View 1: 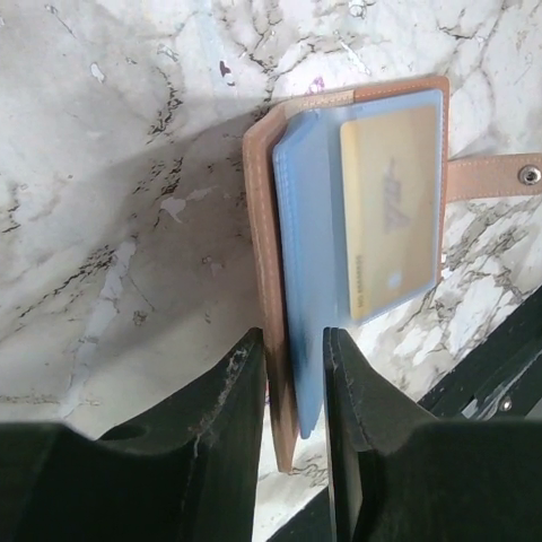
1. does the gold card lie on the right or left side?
right
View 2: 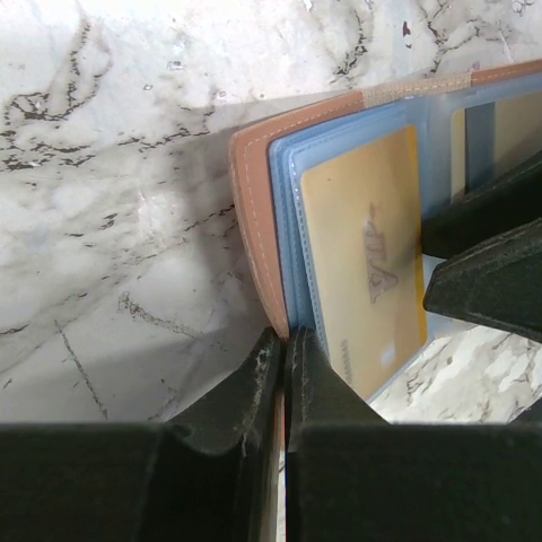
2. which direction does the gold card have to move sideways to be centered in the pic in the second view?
left
